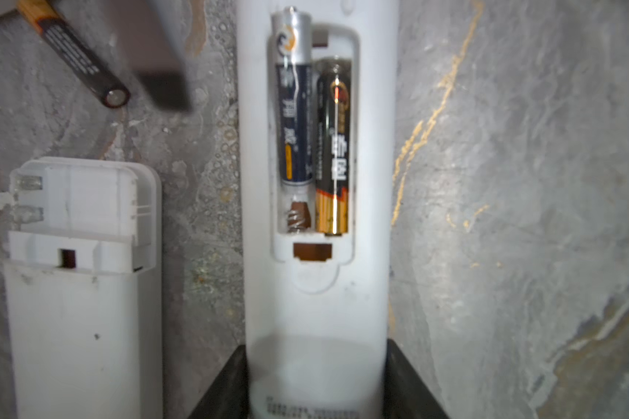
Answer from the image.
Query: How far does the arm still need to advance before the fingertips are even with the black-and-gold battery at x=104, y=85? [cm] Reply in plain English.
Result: The fingertips would draw even with the black-and-gold battery at x=104, y=85 after a forward move of 3.8 cm.
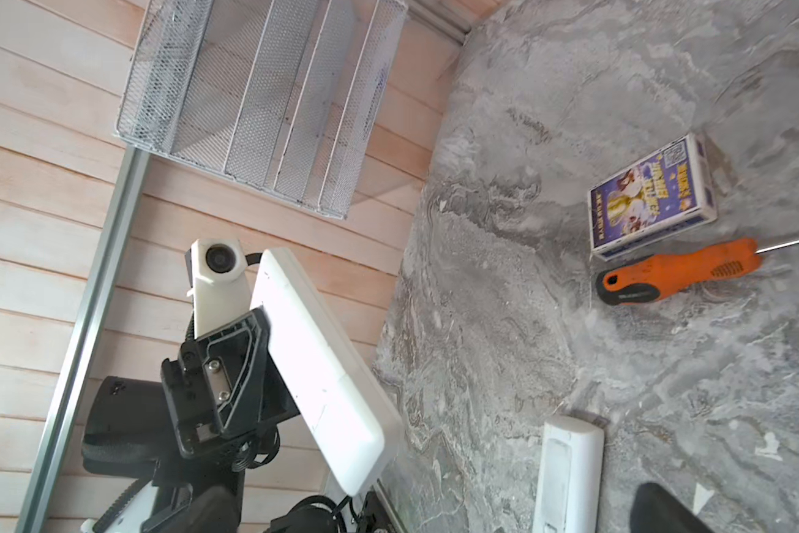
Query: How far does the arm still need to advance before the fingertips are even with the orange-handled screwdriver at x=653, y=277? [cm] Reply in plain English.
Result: The fingertips would draw even with the orange-handled screwdriver at x=653, y=277 after a forward move of 18.3 cm.
